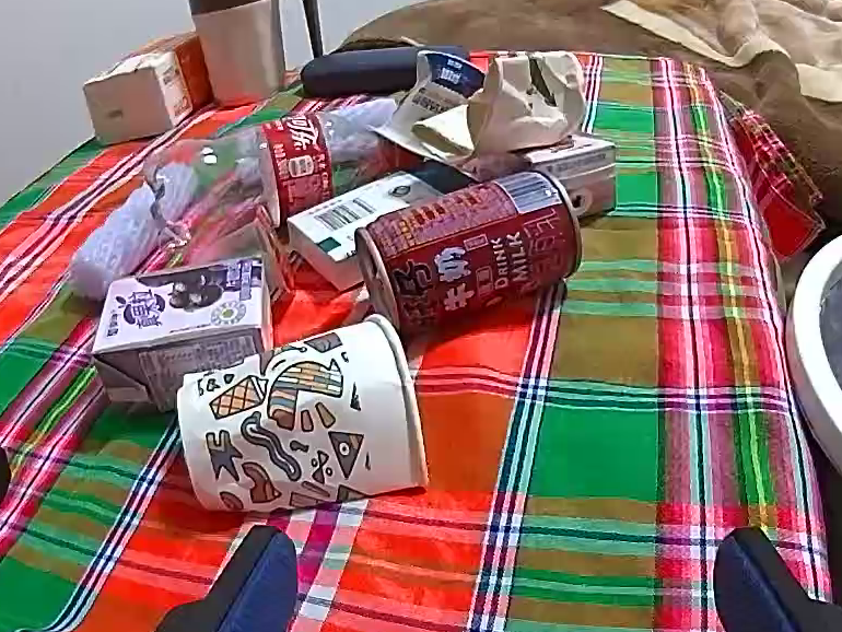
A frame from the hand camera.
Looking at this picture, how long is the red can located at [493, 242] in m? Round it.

About 0.09 meters.

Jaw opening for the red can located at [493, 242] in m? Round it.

About 0.05 meters.

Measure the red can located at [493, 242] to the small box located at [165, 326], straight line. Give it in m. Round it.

About 0.13 meters.

